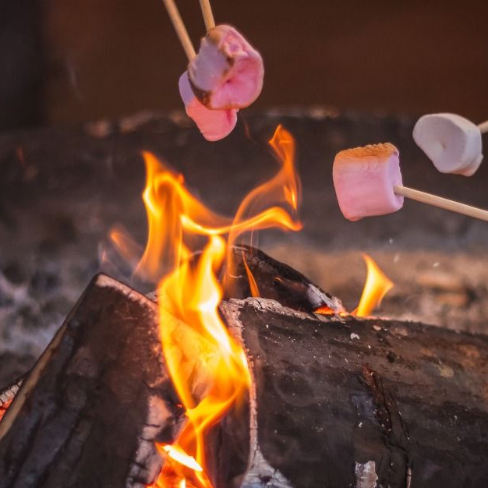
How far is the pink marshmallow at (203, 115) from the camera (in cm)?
90.0
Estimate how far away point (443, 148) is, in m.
0.893
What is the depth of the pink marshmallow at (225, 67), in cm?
84.8
